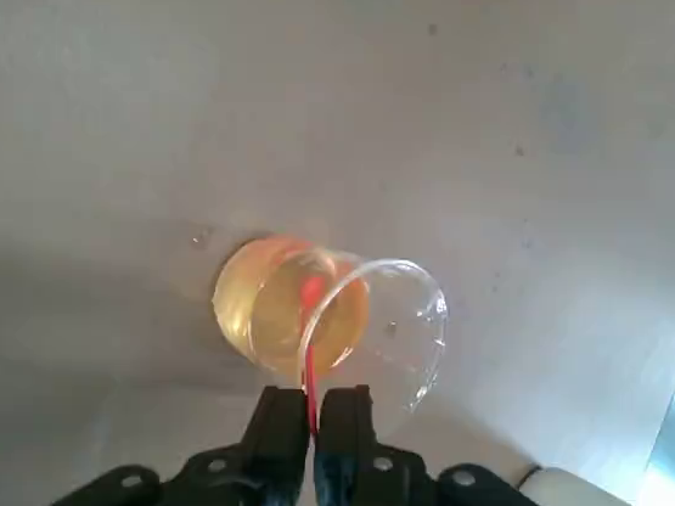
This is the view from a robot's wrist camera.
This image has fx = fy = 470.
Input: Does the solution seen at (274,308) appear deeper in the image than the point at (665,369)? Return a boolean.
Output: False
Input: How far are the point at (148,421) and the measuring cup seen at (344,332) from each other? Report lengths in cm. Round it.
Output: 11 cm
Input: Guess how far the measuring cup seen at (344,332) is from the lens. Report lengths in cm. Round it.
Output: 24 cm
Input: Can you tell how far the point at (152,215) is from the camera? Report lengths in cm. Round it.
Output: 22 cm
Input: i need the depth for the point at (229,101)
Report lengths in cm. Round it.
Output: 23 cm
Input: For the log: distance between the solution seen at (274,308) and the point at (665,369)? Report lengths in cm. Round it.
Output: 65 cm
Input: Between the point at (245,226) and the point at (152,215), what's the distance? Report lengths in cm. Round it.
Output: 5 cm
